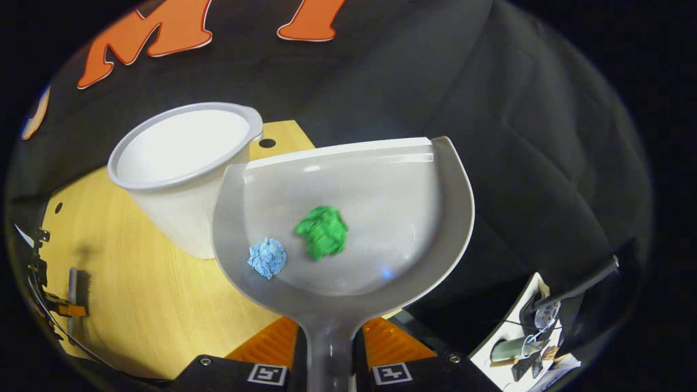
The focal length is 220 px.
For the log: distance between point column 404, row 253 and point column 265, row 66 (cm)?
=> 51.8 cm.
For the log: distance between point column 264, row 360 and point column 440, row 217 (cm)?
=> 16.3 cm.
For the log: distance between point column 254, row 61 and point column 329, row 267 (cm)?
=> 50.2 cm.
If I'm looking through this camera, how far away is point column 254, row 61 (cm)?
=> 37.0 cm.
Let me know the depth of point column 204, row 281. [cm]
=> 29.9 cm.
